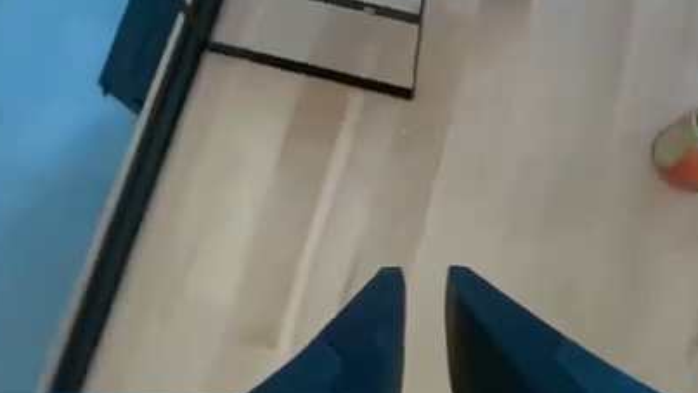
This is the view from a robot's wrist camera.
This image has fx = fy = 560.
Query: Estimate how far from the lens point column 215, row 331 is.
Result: 0.478 m.
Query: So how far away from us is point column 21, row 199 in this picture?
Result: 1.400 m.
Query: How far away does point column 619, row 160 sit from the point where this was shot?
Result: 0.486 m.
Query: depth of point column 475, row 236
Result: 0.481 m.
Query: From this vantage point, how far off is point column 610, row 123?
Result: 0.493 m.
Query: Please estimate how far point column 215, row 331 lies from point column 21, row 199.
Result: 1.158 m.
